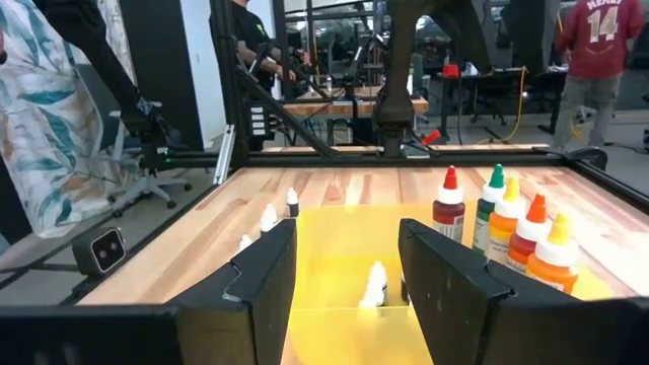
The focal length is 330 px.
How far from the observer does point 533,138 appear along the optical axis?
413.9 cm

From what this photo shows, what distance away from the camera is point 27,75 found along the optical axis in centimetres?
217.8

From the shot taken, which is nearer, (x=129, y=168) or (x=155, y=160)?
(x=155, y=160)

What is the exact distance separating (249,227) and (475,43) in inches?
15.48

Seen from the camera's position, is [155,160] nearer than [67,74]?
Yes

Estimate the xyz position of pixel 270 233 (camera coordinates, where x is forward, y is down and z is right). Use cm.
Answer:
(9.4, 1.5, -1.5)

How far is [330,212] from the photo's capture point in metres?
0.410

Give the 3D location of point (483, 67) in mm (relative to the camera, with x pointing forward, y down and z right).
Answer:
(274, -95, 135)

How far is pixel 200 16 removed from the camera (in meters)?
3.126

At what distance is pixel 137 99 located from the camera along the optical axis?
759 millimetres

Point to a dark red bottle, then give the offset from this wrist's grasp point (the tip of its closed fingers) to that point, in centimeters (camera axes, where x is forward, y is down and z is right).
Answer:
(449,207), offset (25.6, 1.1, 13.1)

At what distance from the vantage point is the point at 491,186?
0.368 m

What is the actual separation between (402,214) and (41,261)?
2.490 meters

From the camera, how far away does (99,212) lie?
2664mm

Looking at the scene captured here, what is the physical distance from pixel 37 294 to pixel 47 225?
0.862 meters

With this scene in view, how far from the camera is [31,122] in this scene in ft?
7.297

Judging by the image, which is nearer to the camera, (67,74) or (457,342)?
(457,342)

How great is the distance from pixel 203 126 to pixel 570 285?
10.574 feet
